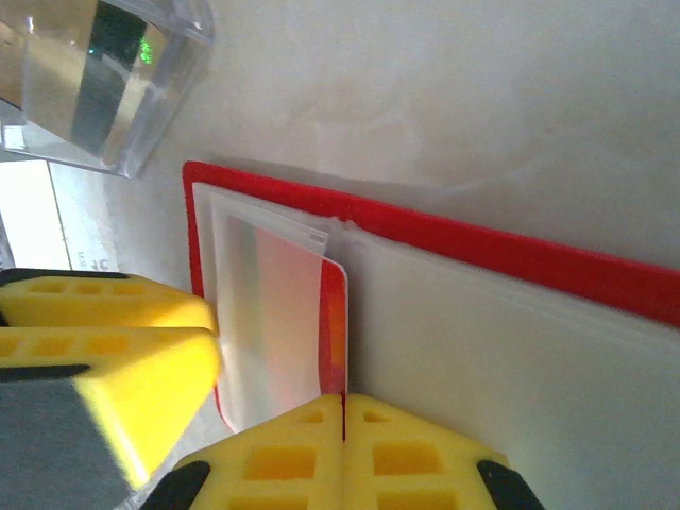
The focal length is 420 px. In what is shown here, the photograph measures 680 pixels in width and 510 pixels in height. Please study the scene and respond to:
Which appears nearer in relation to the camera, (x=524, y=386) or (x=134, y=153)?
(x=524, y=386)

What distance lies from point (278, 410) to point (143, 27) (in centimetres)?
11.7

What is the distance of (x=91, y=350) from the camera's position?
0.344ft

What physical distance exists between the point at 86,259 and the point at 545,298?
35.2 centimetres

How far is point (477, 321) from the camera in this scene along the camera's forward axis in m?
0.067

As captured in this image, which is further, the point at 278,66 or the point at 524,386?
the point at 278,66

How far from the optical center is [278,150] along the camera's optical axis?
4.20 inches

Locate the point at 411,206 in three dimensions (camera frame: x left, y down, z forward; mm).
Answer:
(-14, -10, 79)

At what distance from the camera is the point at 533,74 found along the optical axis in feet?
0.191

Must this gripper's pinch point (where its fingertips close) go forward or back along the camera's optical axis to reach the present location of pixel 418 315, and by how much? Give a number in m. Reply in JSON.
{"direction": "back", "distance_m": 0.018}

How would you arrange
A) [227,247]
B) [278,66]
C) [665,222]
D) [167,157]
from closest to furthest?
[665,222] < [278,66] < [227,247] < [167,157]

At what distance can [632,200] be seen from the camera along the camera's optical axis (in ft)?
0.174

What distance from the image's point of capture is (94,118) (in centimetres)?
15.6

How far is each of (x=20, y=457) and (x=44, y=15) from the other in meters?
0.120

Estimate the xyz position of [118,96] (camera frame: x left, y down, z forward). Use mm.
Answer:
(77, -56, 143)

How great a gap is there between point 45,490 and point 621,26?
13.6 cm

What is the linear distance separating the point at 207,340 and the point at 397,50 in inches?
3.60

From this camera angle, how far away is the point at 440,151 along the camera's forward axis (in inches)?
2.84

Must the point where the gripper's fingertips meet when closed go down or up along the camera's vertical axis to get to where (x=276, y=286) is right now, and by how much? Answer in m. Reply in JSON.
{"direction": "up", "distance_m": 0.028}

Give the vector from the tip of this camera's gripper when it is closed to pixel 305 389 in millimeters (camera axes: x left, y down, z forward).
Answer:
(10, -1, 17)

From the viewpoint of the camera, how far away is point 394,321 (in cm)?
8.0

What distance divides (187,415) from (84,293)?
2.12 inches

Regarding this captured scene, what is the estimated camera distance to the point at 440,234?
7.2 centimetres

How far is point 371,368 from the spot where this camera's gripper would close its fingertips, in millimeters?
14

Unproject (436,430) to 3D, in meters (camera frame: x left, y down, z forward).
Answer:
(-0.017, 0.030, 0.073)

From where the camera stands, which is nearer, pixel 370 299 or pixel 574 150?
pixel 574 150

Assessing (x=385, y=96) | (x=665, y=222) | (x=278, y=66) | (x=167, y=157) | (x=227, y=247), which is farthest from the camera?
(x=167, y=157)
